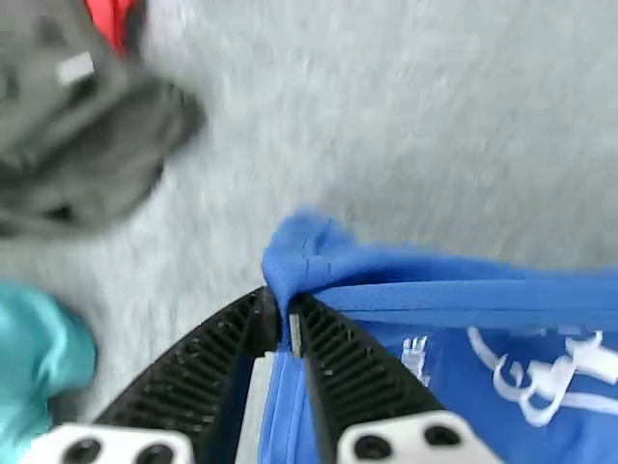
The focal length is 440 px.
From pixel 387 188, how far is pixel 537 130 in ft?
0.31

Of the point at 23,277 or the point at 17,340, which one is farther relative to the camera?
the point at 23,277

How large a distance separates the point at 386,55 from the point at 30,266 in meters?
0.24

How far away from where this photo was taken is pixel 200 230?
260 millimetres

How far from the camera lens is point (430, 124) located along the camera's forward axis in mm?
262

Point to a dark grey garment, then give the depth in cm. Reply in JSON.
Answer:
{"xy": [77, 116], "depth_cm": 22.9}

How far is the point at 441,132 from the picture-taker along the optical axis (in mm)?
262

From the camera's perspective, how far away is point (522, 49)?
0.26 meters

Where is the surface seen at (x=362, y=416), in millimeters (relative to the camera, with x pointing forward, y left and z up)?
(81, -12, -35)

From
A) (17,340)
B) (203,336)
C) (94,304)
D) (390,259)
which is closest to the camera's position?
(203,336)

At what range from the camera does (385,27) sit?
26.1 cm

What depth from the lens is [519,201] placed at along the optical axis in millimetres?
262

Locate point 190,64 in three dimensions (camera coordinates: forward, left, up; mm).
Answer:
(260, 63, 96)

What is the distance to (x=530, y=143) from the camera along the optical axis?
262 mm

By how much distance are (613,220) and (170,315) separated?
26.9 centimetres

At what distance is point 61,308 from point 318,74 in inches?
8.00

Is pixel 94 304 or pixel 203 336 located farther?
pixel 94 304

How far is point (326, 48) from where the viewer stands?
10.27 inches
